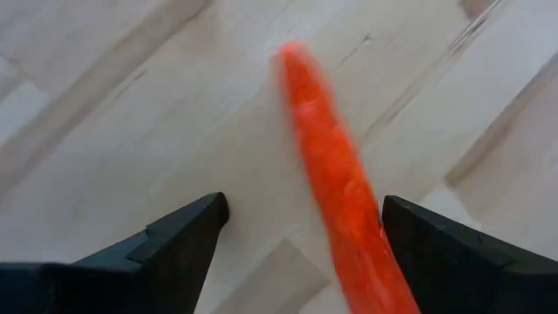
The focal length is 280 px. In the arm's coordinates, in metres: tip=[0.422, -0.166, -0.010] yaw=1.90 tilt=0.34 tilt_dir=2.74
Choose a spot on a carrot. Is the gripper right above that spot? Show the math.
Carrot: pixel (377, 291)
Spot straight below the gripper: (306, 209)
Offset right in the image ≈ 0.025 m
Offset up in the image ≈ -0.032 m
Image right, in the arm's axes = (cos(yaw), sin(yaw)) = (cos(1.90), sin(1.90)) = (-0.323, 0.946)
Image up, in the arm's axes = (-sin(yaw), cos(yaw)) = (-0.946, -0.323)
Move = offset right × image right + offset up × image up = 0.025 × (-0.323, 0.946) + (-0.032) × (-0.946, -0.323) = (0.022, 0.034) m
New position = tip + move = (0.422, -0.166) + (0.022, 0.034) = (0.444, -0.132) m
Length of the move = √(0.022² + 0.034²) = 0.040 m
Lined up (within 0.02 m)? 0.040 ≥ 0.02, so no
